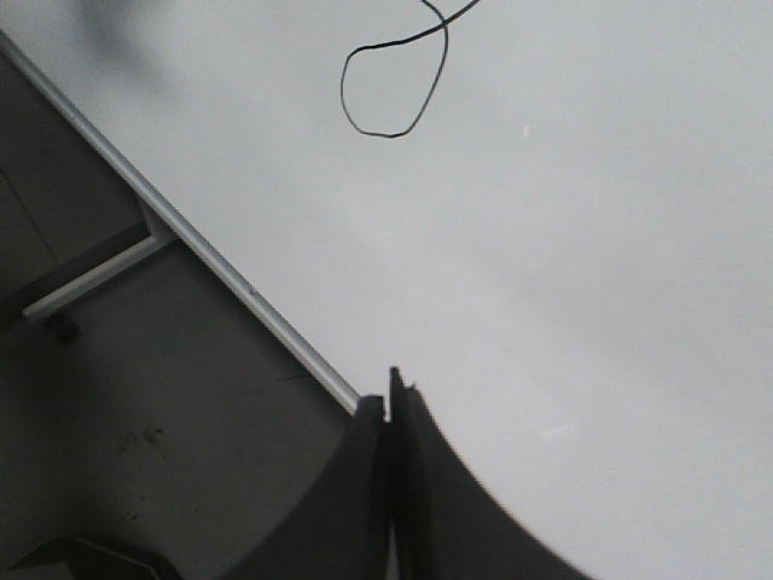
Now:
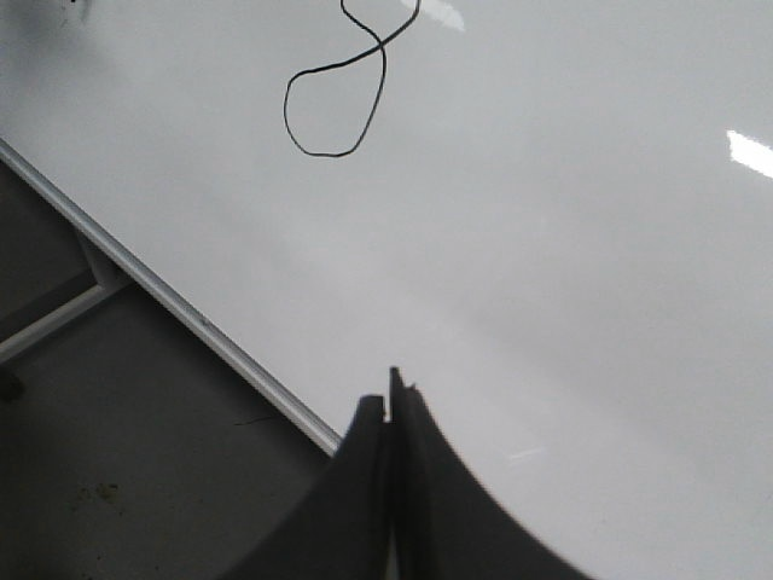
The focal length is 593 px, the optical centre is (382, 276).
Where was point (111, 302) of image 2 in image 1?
[163, 255]
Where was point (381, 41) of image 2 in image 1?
[444, 20]
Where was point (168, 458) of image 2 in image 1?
[211, 408]
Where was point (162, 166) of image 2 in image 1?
[218, 134]
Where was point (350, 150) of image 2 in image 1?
[406, 131]
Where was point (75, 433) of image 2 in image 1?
[125, 378]
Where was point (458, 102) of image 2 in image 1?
[521, 88]
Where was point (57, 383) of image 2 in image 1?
[110, 329]
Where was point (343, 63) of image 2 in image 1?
[404, 40]
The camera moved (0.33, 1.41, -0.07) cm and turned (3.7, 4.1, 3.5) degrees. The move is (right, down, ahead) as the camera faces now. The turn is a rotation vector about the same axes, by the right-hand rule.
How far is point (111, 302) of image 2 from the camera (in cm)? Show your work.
In image 1: (163, 255)
Lens distortion: small
Without the rotation = (163, 255) rotated by (-3.7, -4.1, -3.5) degrees = (114, 308)
Shift in y = 308 − 302 = 6 px, too small to triangulate
Depth by eye ≈ 130.8 cm
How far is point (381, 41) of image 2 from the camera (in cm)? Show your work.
In image 1: (444, 20)
Lens distortion: small
Without the rotation = (444, 20) rotated by (-3.7, -4.1, -3.5) degrees = (386, 63)
Shift in y = 63 − 41 = 22 px
Pixels from centre = 63 − 276 = -213 px
Depth = (focal length × move down − pixels from centre × move ahead) / shift = (593 × 1.41 − (-213) × (-0.07)) / 22 = (836.13 − 14.91) / 22 = 821.22 / 22 = 37.3 cm
